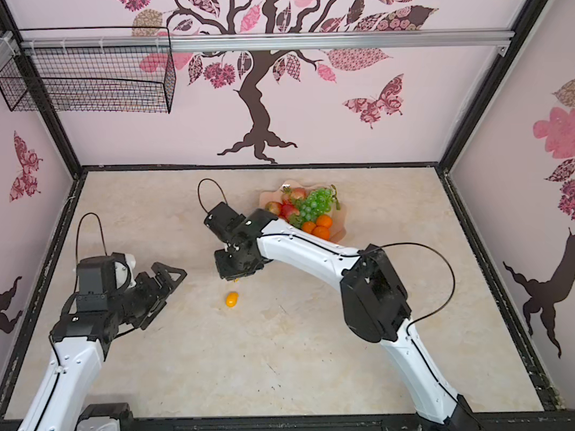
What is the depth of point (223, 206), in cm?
79.0
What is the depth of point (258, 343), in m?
0.89
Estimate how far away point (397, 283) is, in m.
0.61
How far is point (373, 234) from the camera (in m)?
1.08
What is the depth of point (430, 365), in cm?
63.4
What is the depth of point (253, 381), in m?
0.83
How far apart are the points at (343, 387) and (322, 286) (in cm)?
23.7
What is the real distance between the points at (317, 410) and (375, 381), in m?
0.14
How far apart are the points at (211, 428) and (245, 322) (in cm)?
22.7
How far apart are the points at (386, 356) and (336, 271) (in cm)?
18.2
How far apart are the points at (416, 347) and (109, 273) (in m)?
0.51
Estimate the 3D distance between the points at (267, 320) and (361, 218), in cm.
41.5
